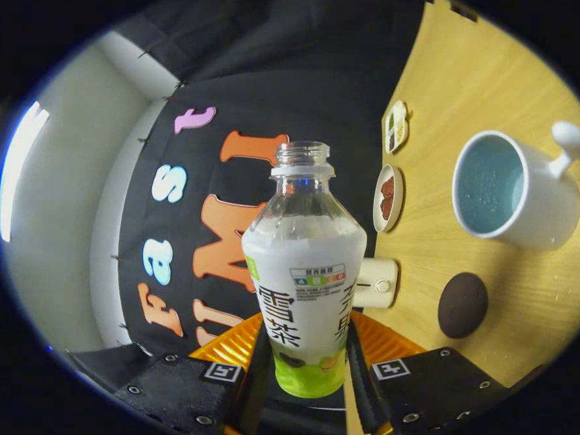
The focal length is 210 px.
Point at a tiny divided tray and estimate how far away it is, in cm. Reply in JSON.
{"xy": [395, 125], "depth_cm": 55.2}
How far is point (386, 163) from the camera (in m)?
0.675
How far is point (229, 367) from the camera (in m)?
0.064
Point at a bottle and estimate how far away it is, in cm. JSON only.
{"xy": [304, 287], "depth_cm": 8.1}
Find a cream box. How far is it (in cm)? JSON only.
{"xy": [376, 283], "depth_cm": 41.5}
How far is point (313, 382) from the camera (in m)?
0.103
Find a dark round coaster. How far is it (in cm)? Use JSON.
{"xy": [462, 305], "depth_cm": 19.0}
